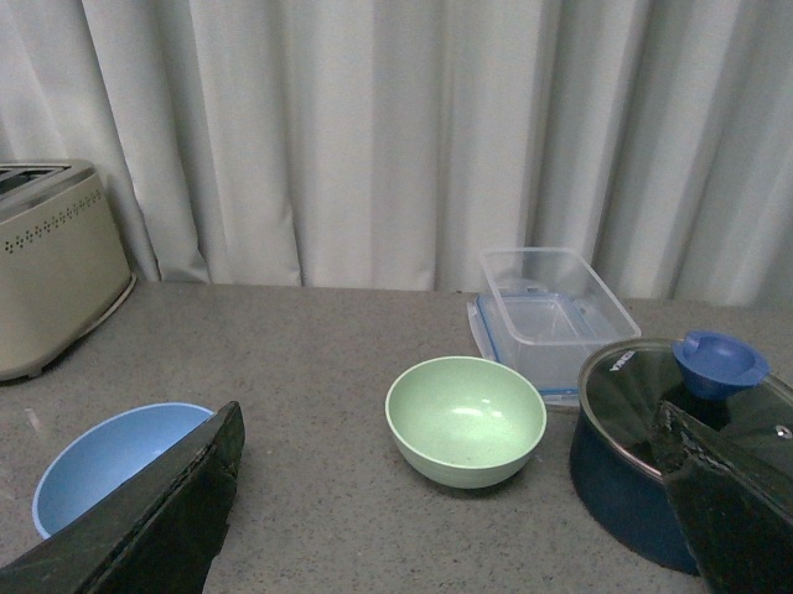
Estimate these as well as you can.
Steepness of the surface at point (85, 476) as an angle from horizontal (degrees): 57
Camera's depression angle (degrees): 29
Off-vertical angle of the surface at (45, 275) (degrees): 3
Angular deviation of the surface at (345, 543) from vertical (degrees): 90
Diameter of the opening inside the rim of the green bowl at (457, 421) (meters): 0.13
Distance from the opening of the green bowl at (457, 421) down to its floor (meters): 0.05
